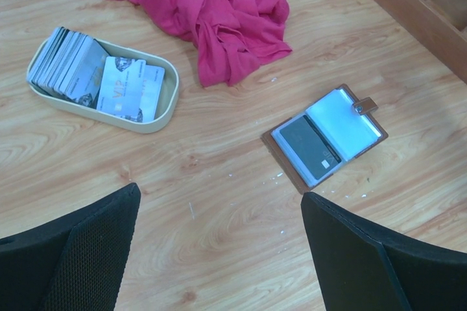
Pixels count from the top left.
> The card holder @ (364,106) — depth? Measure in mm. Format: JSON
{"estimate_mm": 404}
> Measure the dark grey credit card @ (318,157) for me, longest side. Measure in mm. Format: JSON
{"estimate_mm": 86}
